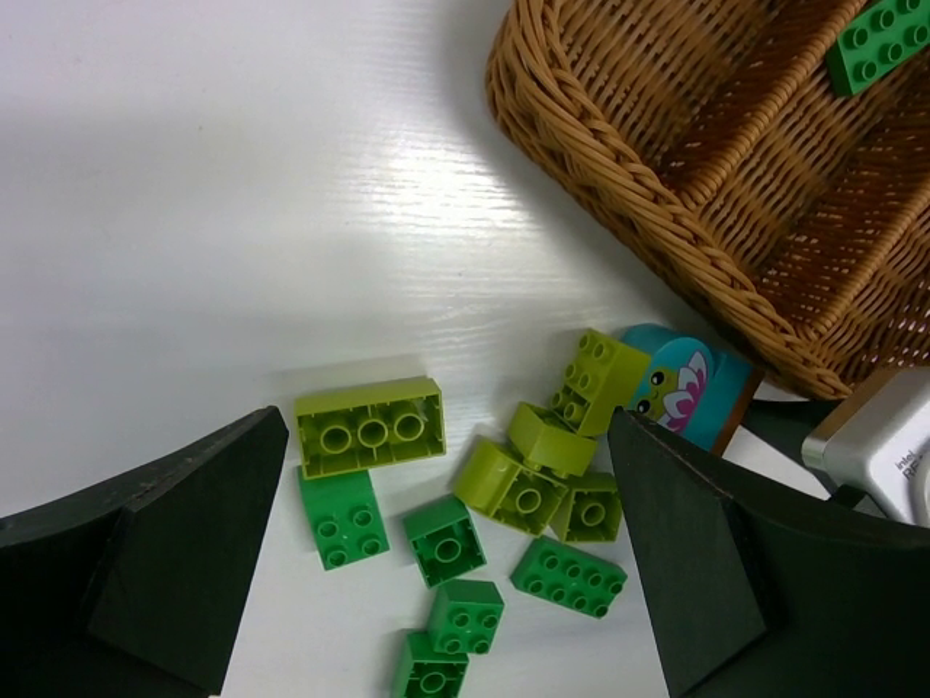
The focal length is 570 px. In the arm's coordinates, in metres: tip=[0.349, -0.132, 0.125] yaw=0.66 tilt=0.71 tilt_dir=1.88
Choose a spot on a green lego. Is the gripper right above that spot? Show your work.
Green lego: at (375, 425)
Where the gripper would land: (381, 337)
Offset right in the image ≈ -0.006 m
Offset up in the image ≈ -0.039 m
Image right, in the arm's axes = (cos(yaw), sin(yaw)) = (cos(0.66), sin(0.66)) = (0.790, 0.613)
Image up, in the arm's axes = (-sin(yaw), cos(yaw)) = (-0.613, 0.790)
Move = offset right × image right + offset up × image up = -0.006 × (0.790, 0.613) + (-0.039) × (-0.613, 0.790) = (0.019, -0.034) m
New position = tip + move = (0.349, -0.132) + (0.019, -0.034) = (0.368, -0.166) m
Length of the move = √(0.019² + (-0.034)²) = 0.039 m
Lined up (within 0.02 m)? 0.039 ≥ 0.02, so no
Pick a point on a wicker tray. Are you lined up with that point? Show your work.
Wicker tray: at (689, 119)
Where the gripper would land: (381, 337)
Offset right in the image ≈ 0.146 m
Offset up in the image ≈ 0.098 m
Image right, in the arm's axes = (cos(yaw), sin(yaw)) = (cos(0.66), sin(0.66)) = (0.790, 0.613)
Image up, in the arm's axes = (-sin(yaw), cos(yaw)) = (-0.613, 0.790)
Move = offset right × image right + offset up × image up = 0.146 × (0.790, 0.613) + 0.098 × (-0.613, 0.790) = (0.055, 0.167) m
New position = tip + move = (0.349, -0.132) + (0.055, 0.167) = (0.404, 0.035) m
Length of the move = √(0.055² + 0.167²) = 0.176 m
Lined up (within 0.02 m)? 0.176 ≥ 0.02, so no
